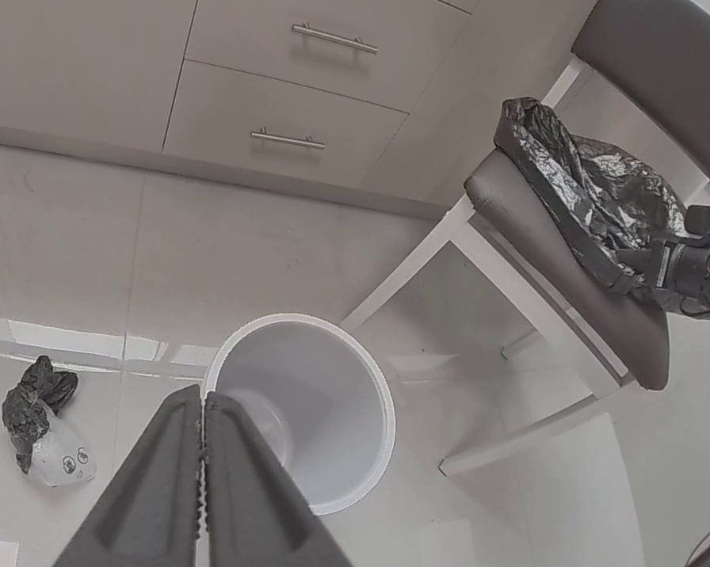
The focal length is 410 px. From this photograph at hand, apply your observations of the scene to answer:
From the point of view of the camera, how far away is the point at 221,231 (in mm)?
826

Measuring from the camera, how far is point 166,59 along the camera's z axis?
53.9 cm

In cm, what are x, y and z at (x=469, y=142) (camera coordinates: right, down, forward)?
(26.7, -29.7, 91.3)

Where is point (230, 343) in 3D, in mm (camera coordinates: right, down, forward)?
(-134, 70, 451)

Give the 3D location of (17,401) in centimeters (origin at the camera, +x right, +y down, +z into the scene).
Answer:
(-41.7, 18.5, 41.8)

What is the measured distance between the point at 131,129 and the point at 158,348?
0.405m

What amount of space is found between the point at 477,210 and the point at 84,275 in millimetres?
632

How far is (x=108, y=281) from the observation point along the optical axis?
0.640 m

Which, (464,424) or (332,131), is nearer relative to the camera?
(332,131)

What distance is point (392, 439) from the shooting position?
50.3 cm

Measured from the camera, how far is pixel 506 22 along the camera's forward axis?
663 mm

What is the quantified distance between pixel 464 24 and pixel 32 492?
99.8cm

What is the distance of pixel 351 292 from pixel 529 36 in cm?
62.4

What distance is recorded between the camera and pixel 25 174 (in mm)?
624

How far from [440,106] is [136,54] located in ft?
1.922

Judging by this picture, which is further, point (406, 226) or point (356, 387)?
point (406, 226)

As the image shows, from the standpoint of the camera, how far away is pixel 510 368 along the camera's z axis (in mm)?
1058

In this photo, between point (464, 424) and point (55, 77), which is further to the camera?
point (464, 424)

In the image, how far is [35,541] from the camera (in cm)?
41.3

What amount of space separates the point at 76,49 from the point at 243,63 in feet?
0.929

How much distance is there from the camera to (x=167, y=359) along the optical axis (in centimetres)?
64.0

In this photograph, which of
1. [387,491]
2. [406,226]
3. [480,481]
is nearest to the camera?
[387,491]

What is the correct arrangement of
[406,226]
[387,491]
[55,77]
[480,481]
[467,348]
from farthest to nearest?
1. [406,226]
2. [467,348]
3. [480,481]
4. [387,491]
5. [55,77]
